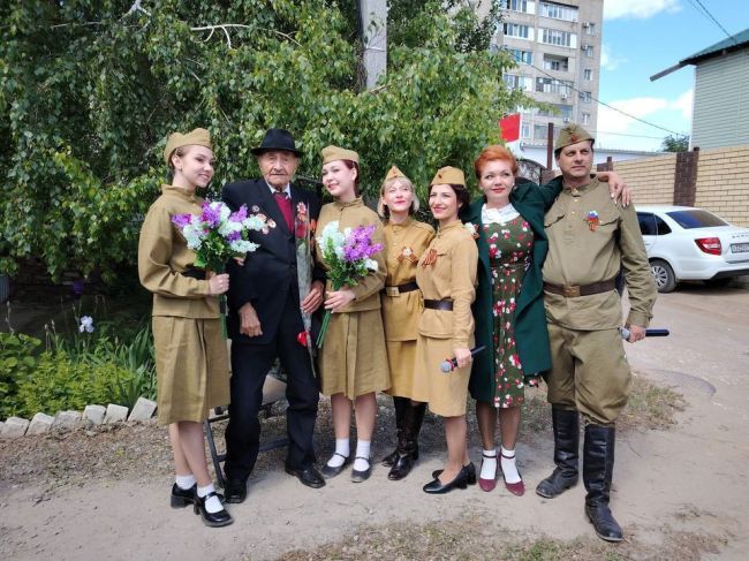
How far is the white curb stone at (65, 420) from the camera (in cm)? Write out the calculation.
Edge pixels: (54, 420), (81, 420)
Physical size ≈ 21.1 cm
Size in the image = 81 − 54 = 27 px
Focal length ≈ 550 px
Distance from the camera = focal length × physical size / size in the image = 550 × 21.1 / 27 = 429.8 cm
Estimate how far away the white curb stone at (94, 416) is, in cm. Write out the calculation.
Edge pixels: (82, 415), (105, 415)
Physical size ≈ 18.2 cm
Size in the image = 105 − 82 = 23 px
Distance from the camera = focal length × physical size / size in the image = 550 × 18.2 / 23 = 435.2 cm
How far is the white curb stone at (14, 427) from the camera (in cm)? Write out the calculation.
Edge pixels: (0, 424), (29, 424)
Physical size ≈ 22.6 cm
Size in the image = 29 − 0 = 29 px
Distance from the camera = focal length × physical size / size in the image = 550 × 22.6 / 29 = 428.6 cm
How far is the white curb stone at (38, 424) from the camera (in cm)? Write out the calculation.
Edge pixels: (26, 434), (54, 416)
Physical size ≈ 26.3 cm
Size in the image = √((54 − 26)² + (434 − 416)²) = 33 px
Distance from the camera = focal length × physical size / size in the image = 550 × 26.3 / 33 = 438.3 cm
